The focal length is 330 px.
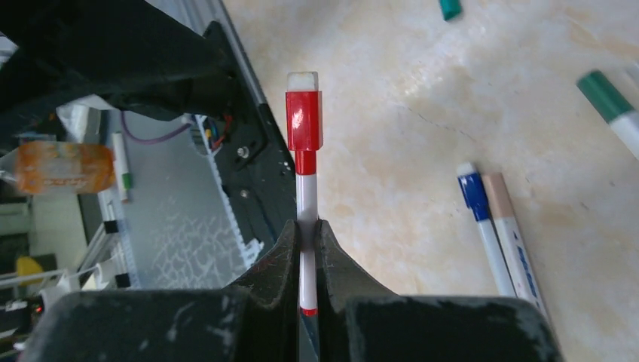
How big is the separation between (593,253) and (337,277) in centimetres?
19.2

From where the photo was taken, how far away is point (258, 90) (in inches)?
15.24

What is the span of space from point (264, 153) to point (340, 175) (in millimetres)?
110

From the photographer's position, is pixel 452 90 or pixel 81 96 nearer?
pixel 81 96

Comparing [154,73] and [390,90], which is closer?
[154,73]

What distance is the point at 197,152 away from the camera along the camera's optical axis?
1.551 feet

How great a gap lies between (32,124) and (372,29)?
0.815ft

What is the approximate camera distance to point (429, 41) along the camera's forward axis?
0.823 feet

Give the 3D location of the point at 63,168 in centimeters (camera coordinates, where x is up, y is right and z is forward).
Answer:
(2.8, -48.8, 61.4)

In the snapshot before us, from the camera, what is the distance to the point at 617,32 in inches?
7.13

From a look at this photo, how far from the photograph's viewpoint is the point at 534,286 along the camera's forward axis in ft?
0.681

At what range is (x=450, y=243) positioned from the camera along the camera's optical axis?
0.246 metres

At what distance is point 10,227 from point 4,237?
12.9 cm

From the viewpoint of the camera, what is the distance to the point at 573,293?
198 mm

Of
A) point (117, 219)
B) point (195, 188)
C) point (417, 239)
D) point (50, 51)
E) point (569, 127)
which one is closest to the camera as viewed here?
point (50, 51)

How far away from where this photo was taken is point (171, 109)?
339 millimetres

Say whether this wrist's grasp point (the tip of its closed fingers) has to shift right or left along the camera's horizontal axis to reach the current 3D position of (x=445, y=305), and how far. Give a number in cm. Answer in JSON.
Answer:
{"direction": "right", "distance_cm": 1.7}

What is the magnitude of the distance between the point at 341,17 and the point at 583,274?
0.274 meters

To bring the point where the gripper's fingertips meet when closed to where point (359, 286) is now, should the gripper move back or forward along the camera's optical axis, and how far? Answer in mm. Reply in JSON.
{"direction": "back", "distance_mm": 71}

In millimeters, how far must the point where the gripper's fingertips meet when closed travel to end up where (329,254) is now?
48

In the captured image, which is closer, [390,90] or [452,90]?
[452,90]

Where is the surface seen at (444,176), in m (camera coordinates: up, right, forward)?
(0.005, 0.095, 0.247)

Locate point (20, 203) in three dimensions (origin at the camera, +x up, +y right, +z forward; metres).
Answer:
(-0.247, -3.702, 3.984)

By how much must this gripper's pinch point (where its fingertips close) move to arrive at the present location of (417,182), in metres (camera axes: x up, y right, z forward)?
(0.021, 0.082, 0.113)

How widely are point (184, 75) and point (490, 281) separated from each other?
0.236 metres

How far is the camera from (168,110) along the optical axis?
1.107 ft

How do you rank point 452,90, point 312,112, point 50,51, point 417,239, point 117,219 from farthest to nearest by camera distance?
point 117,219
point 417,239
point 452,90
point 50,51
point 312,112
